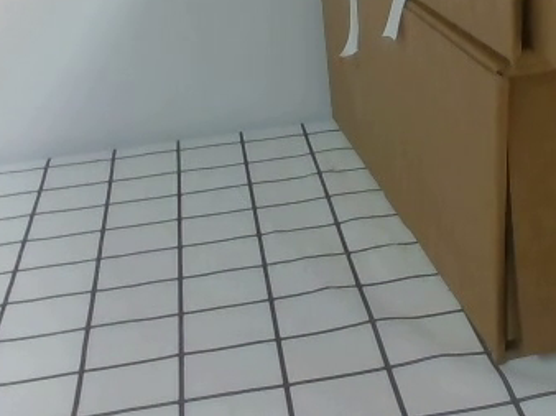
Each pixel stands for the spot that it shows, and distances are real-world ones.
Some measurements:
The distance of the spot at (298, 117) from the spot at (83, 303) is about 12 inches.
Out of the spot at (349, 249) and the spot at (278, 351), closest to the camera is the spot at (278, 351).
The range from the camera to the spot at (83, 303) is 24 inches.
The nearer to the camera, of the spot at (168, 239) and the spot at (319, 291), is the spot at (319, 291).
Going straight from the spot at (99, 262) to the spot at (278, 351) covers 7 inches.
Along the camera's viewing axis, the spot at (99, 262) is 26 inches out.
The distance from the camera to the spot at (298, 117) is 33 inches.
